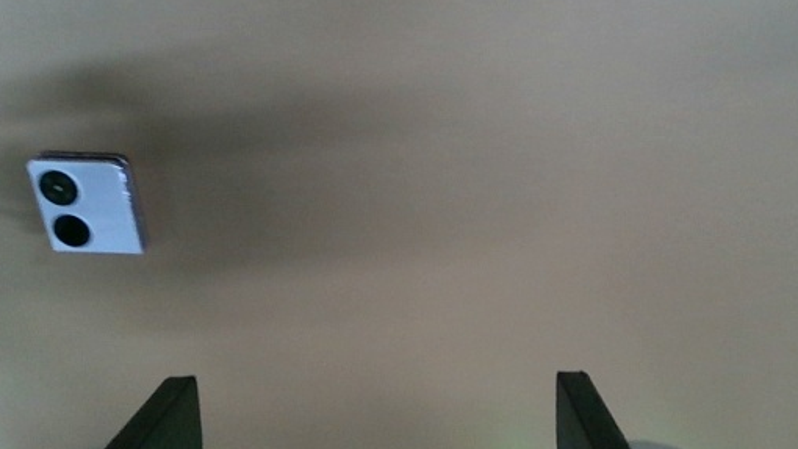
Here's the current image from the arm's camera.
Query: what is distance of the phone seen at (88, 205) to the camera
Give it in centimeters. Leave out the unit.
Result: 47.5
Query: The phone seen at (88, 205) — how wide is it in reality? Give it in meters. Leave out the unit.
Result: 0.080
